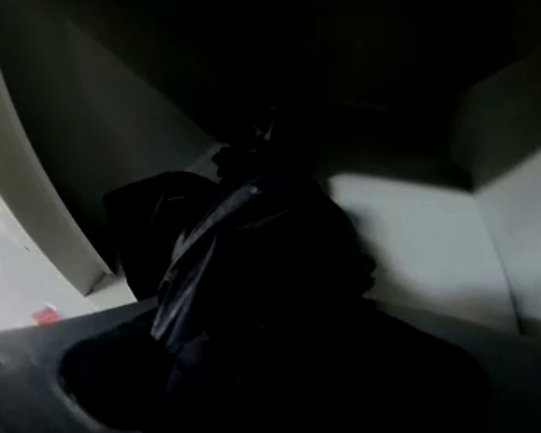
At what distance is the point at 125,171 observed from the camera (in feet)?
0.57

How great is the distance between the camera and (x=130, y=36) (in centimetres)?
13.6

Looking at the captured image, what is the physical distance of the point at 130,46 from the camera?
0.458ft

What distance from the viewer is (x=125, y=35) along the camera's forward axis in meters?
0.13

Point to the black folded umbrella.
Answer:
(249, 261)

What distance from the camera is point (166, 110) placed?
201 mm

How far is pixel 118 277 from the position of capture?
0.14 metres

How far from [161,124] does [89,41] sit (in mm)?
98

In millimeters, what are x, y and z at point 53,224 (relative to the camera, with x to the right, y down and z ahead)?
(-119, 8, 102)

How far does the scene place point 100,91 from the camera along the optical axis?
13.1 centimetres

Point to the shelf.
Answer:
(443,246)

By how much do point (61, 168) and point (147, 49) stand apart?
4.78 inches

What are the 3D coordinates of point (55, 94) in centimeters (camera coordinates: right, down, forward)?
(-13.3, -7.2, 10.1)

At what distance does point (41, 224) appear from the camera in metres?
0.10
